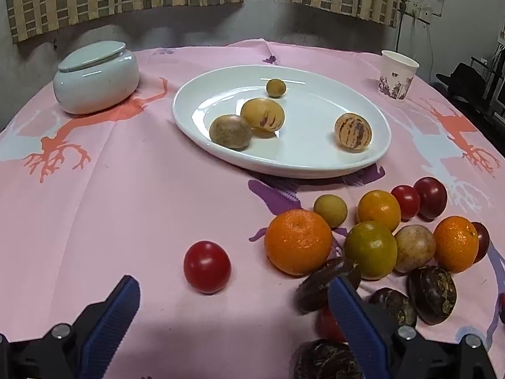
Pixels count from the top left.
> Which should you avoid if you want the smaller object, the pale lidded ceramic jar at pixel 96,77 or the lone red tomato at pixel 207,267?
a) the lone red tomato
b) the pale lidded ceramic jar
b
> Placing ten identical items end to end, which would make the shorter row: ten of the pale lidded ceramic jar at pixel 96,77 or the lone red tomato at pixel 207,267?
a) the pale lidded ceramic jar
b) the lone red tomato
b
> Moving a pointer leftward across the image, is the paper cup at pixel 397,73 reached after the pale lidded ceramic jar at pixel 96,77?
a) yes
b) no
b
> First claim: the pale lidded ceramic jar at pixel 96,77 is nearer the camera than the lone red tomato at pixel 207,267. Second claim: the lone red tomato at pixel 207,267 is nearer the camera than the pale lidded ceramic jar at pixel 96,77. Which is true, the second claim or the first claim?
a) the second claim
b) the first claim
a
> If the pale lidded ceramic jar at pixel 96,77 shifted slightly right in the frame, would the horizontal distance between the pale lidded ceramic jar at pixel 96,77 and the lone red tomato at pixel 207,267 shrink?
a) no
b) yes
b
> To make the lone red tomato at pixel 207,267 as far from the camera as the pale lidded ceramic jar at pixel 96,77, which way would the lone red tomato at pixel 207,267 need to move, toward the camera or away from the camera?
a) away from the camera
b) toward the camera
a
